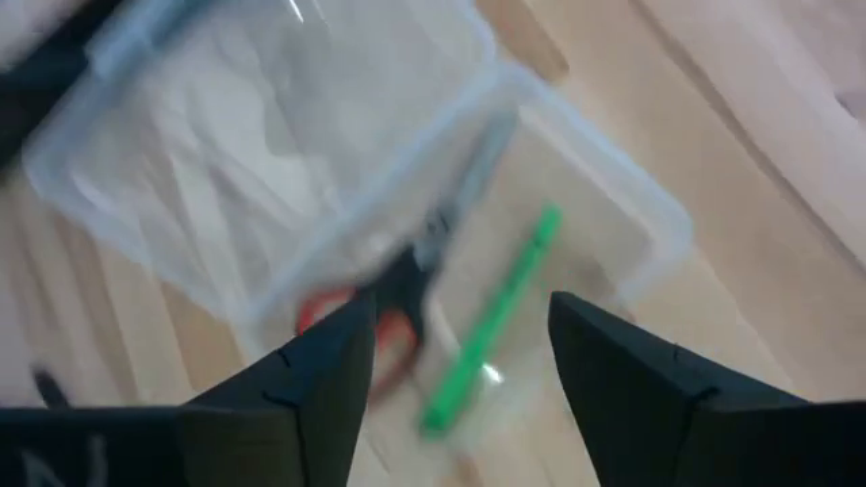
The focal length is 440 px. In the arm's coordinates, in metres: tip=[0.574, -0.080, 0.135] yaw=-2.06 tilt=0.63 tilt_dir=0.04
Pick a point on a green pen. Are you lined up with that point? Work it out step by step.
Green pen: at (447, 403)
Spot straight below the gripper: (536, 319)
Error right in the picture ≈ -0.049 m
Error up in the picture ≈ -0.046 m
Picture right, in the arm's axes = (cos(yaw), sin(yaw)) = (cos(-2.06), sin(-2.06)) = (-0.470, -0.883)
Picture up, in the arm's axes = (-sin(yaw), cos(yaw)) = (0.883, -0.470)
Move = error right × picture right + error up × picture up = -0.049 × (-0.470, -0.883) + (-0.046) × (0.883, -0.470) = (-0.018, 0.065) m
New position = tip + move = (0.574, -0.080) + (-0.018, 0.065) = (0.556, -0.015) m
Distance to move = √((-0.018)² + 0.065²) = 0.067 m
Lined up (within 0.02 m)? 0.067 ≥ 0.02, so no
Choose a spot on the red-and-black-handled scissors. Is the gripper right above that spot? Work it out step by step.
Red-and-black-handled scissors: at (395, 290)
Spot straight below the gripper: (536, 319)
Error right in the picture ≈ -0.076 m
Error up in the picture ≈ 0.016 m
Picture right, in the arm's axes = (cos(yaw), sin(yaw)) = (cos(-2.06), sin(-2.06)) = (-0.470, -0.883)
Picture up, in the arm's axes = (-sin(yaw), cos(yaw)) = (0.883, -0.470)
Move = error right × picture right + error up × picture up = -0.076 × (-0.470, -0.883) + 0.016 × (0.883, -0.470) = (0.050, 0.060) m
New position = tip + move = (0.574, -0.080) + (0.050, 0.060) = (0.624, -0.020) m
Distance to move = √(0.050² + 0.060²) = 0.078 m
Lined up (within 0.02 m)? 0.078 ≥ 0.02, so no
